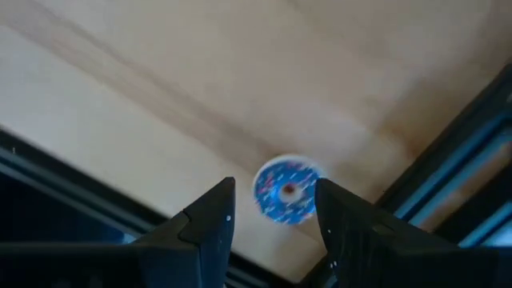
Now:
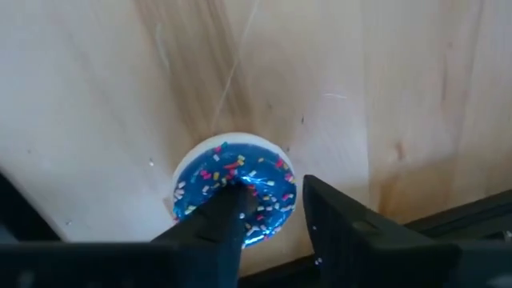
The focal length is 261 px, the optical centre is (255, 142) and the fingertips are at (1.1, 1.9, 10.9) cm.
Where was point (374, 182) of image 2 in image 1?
[377, 129]
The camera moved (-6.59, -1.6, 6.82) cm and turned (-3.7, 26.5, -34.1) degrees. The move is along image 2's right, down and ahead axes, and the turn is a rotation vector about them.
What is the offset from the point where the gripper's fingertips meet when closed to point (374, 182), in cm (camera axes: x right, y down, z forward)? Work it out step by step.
Match in image 1: (377, 129)
Lens distortion: small
With the camera's turn undone = (377, 129) rotated by (3.7, -26.5, 34.1) degrees = (247, 145)
Disparity in x = 247 − 374 = -127 px
Pixels from centre = 247 − 255 = -8 px
Depth = (focal length × move right − pixels from centre × move ahead) ÷ disparity = (261 × (-6.59) − (-8) × 6.82) ÷ (-127) = (-1719.99 − (-54.56)) ÷ (-127) = -1665.43 ÷ (-127) = 13.1 cm
Right of the camera = (x − centre x) × depth ÷ focal length = (374 − 255) × 13.1 ÷ 261 = 6.0 cm
Down from the camera = (y − centre y) × depth ÷ focal length = (182 − 142) × 13.1 ÷ 261 = 2.0 cm
From the fingertips = (right, down, depth) − fingertips = (6.0, 2.0, 13.1) − (1.1, 1.9, 10.9) = (4.9, 0.1, 2.2) cm
Between the fingers? no
